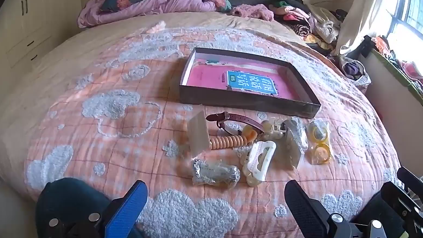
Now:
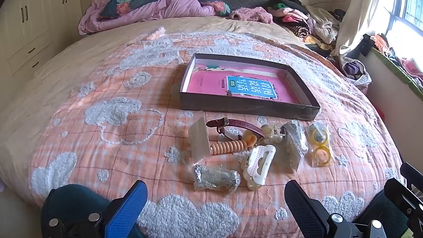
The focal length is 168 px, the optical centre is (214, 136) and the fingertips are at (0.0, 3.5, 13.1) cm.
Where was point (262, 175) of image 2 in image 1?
[262, 171]
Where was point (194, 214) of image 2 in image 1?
[192, 210]
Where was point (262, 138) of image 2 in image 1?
[262, 133]
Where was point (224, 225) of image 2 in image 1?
[222, 221]
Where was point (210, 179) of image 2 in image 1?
[209, 174]
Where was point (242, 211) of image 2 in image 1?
[241, 208]
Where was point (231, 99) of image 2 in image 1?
[231, 93]
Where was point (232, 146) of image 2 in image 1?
[232, 141]
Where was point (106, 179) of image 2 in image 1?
[103, 173]
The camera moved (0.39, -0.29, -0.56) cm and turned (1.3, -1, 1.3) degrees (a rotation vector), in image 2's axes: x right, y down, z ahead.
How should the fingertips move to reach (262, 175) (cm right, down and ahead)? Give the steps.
Match in image 1: (262, 171)
Lens distortion: small
Without the rotation = (262, 171) rotated by (-1.3, 1, -1.3) degrees = (266, 174)
Disparity in x = 266 - 262 = 4 px, too small to triangulate
Estimated depth ~ 22.4 cm
Right of the camera ~ 6.6 cm
Down from the camera ~ 5.4 cm
From the fingertips = (right, down, depth) - fingertips = (6.6, 5.4, 22.4) - (0.0, 3.5, 13.1) = (6.6, 1.9, 9.3) cm
Between the fingers? no
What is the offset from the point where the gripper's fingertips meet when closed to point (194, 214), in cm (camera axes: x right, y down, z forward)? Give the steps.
Match in image 1: (192, 210)
Lens distortion: small
Without the rotation = (192, 210) rotated by (-1.3, 1, -1.3) degrees = (197, 215)
Disparity in x = 197 - 194 = 3 px, too small to triangulate
Estimated depth ~ 21.4 cm
Right of the camera ~ -2.8 cm
Down from the camera ~ 10.8 cm
From the fingertips = (right, down, depth) - fingertips = (-2.8, 10.8, 21.4) - (0.0, 3.5, 13.1) = (-2.8, 7.3, 8.3) cm
Between the fingers? no
